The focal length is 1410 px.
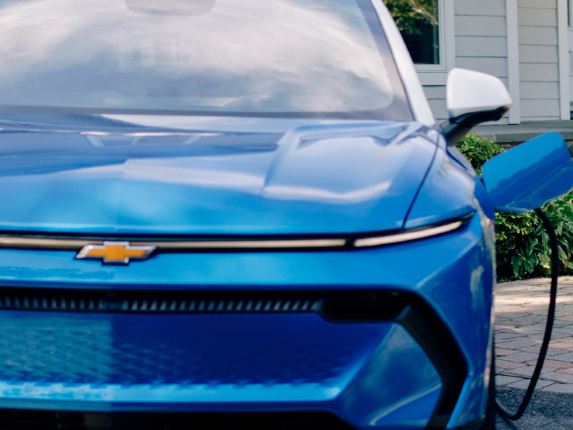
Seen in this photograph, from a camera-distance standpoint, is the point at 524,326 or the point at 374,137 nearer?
the point at 374,137

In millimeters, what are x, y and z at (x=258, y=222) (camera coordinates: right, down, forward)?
(-64, 18, 3246)

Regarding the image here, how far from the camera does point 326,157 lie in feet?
11.7

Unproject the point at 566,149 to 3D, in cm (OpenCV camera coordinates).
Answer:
(91, -21, 455)

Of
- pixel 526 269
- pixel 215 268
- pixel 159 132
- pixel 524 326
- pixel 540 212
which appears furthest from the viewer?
pixel 526 269

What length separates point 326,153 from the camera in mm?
3600

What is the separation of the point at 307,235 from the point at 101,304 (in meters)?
0.49

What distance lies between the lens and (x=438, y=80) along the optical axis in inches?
531

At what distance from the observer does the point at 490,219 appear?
383 cm

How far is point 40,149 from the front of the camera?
141 inches

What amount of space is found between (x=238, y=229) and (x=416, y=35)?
10.7m

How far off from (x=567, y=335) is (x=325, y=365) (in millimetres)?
4291

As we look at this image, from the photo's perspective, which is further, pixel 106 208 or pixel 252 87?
pixel 252 87

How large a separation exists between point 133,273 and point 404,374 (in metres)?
0.66

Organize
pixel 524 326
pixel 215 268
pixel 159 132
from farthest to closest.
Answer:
pixel 524 326, pixel 159 132, pixel 215 268

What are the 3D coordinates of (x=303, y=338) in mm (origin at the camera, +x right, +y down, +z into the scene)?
(39, 281, 3231)

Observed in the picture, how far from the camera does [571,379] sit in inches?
241

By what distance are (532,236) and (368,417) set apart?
6621 mm

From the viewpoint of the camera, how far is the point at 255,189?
132 inches

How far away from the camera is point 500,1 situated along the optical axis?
14.1 metres

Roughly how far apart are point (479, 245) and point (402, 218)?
0.27 meters

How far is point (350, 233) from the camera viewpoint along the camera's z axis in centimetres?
326

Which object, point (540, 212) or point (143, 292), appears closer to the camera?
point (143, 292)
